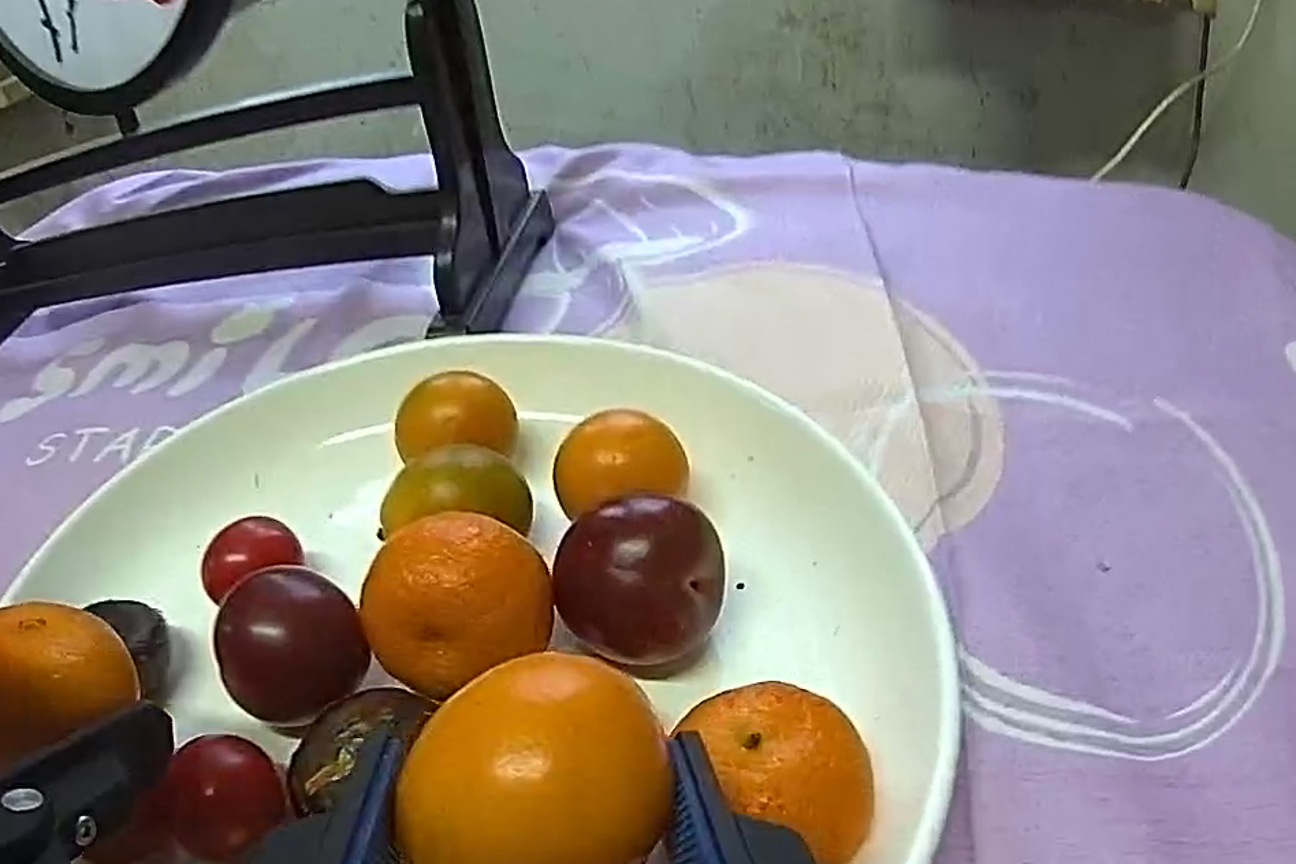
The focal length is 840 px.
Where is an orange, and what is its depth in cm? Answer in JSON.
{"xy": [533, 797], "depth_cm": 10.0}
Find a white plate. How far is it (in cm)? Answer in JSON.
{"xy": [838, 606], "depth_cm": 19.9}
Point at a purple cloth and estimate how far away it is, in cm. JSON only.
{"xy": [1134, 520], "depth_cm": 20.7}
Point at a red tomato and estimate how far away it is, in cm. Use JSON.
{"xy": [253, 544], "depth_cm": 22.9}
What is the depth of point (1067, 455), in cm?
23.0
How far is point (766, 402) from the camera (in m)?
0.23
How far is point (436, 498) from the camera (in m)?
0.22
